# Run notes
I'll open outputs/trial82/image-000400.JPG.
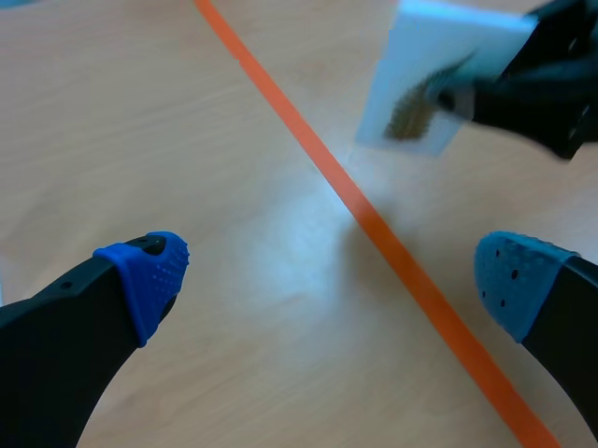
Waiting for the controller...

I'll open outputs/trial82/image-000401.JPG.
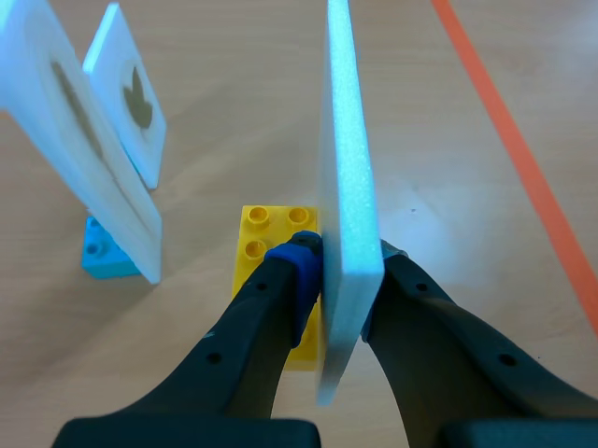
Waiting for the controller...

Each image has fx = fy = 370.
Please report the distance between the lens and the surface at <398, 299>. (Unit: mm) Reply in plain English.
Roughly 94 mm.
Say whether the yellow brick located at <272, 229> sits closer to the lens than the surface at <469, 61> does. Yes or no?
Yes
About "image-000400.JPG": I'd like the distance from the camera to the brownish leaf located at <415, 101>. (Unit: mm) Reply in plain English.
The camera is 208 mm from the brownish leaf located at <415, 101>.
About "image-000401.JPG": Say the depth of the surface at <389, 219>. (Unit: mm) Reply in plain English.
Somewhere near 240 mm.
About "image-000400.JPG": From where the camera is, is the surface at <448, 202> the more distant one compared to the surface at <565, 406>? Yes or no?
Yes
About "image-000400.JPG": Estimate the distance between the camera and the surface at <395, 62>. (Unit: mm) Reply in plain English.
It's roughly 189 mm from the lens.
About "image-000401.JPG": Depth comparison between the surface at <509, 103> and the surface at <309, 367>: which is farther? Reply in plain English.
It's the surface at <509, 103>.
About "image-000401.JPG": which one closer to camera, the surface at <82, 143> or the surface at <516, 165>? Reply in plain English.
The nearer one is the surface at <82, 143>.
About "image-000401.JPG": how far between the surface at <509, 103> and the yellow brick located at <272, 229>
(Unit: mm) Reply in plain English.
Somewhere around 249 mm.
